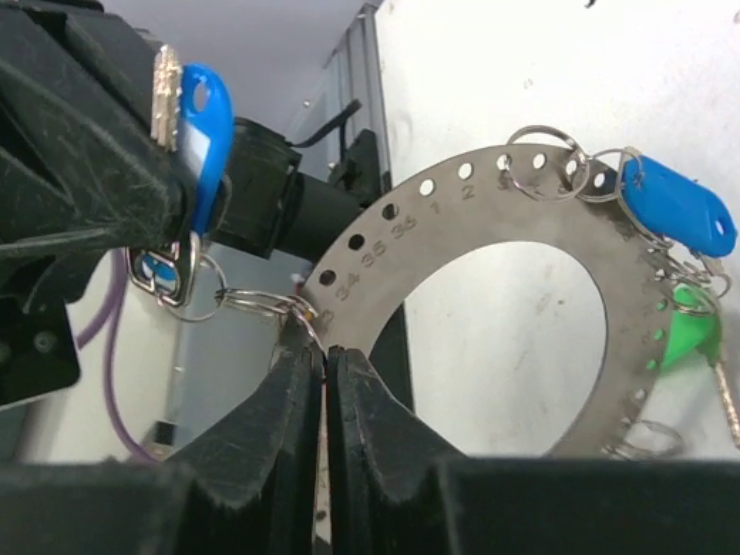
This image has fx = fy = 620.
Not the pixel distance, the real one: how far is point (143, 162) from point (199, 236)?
2 centimeters.

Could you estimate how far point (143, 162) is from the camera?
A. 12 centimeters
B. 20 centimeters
A. 12 centimeters

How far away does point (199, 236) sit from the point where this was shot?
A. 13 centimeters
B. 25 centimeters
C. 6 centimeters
A. 13 centimeters

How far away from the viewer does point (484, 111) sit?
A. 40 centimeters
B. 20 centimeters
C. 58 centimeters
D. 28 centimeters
A. 40 centimeters

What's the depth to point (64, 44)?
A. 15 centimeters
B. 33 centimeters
A. 15 centimeters

